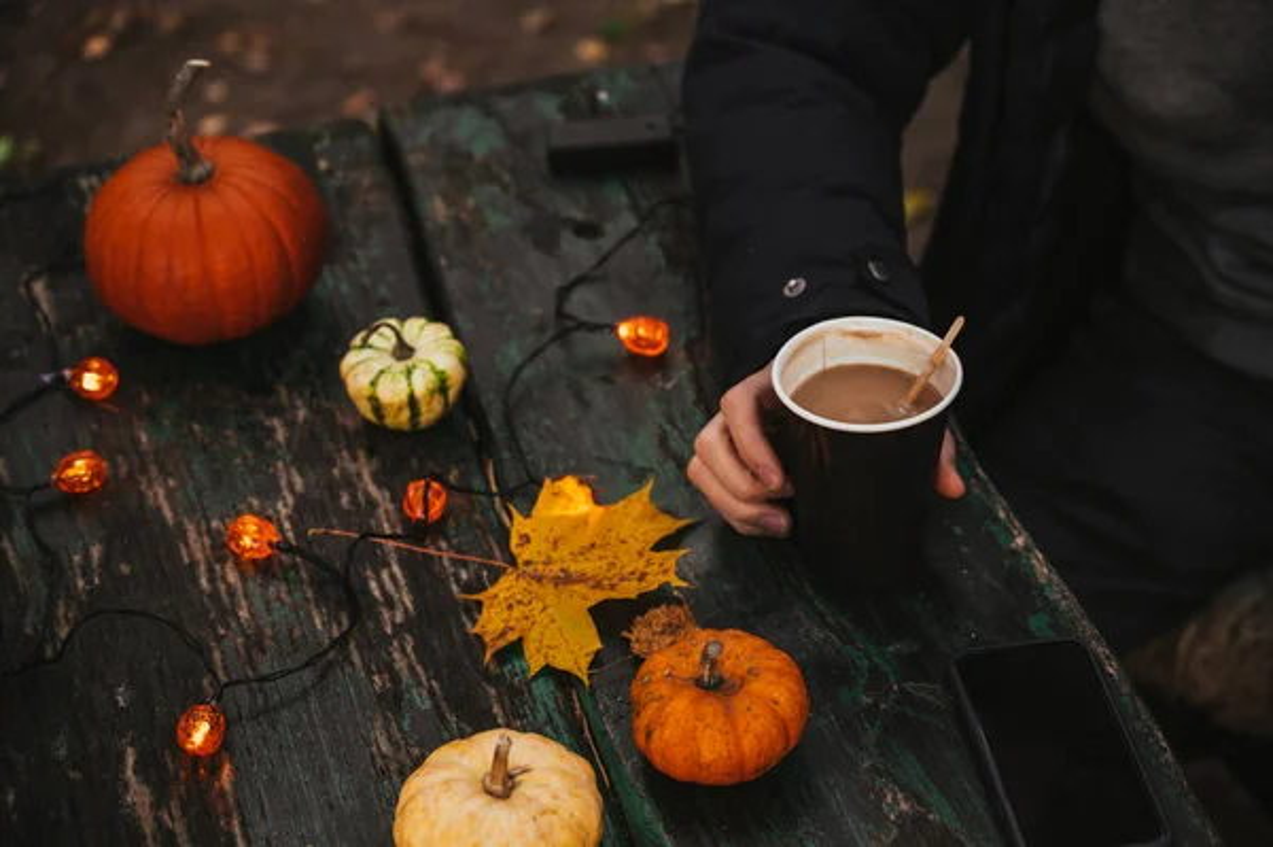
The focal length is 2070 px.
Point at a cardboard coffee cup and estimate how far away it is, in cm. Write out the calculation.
Location: (862, 459)
Edge pixels: (858, 589), (864, 319)
Span in the image = √((864 − 858)² + (589 − 319)²) = 270 px
Real span ≈ 13.5 cm
Distance from the camera = focal length × real span ÷ span in the image = 2070 × 13.5 ÷ 270 = 103.5 cm
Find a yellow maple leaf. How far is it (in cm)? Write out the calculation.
Location: (573, 572)
Edge pixels: (486, 657), (652, 487)
Span in the image = √((652 − 486)² + (657 − 487)²) = 238 px
Real span ≈ 12.4 cm
Distance from the camera = focal length × real span ÷ span in the image = 2070 × 12.4 ÷ 238 = 107.8 cm
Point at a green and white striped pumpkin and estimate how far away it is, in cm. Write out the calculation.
Location: (404, 372)
Edge pixels: (344, 381), (465, 364)
Span in the image = √((465 − 344)² + (381 − 364)²) = 122 px
Real span ≈ 6.9 cm
Distance from the camera = focal length × real span ÷ span in the image = 2070 × 6.9 ÷ 122 = 117.1 cm
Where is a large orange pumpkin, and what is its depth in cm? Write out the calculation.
Location: (204, 234)
Edge pixels: (85, 251), (325, 217)
Span in the image = √((325 − 85)² + (251 − 217)²) = 242 px
Real span ≈ 14.1 cm
Distance from the camera = focal length × real span ÷ span in the image = 2070 × 14.1 ÷ 242 = 120.6 cm
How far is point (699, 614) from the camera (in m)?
1.069
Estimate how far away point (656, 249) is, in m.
1.297
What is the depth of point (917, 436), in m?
0.995
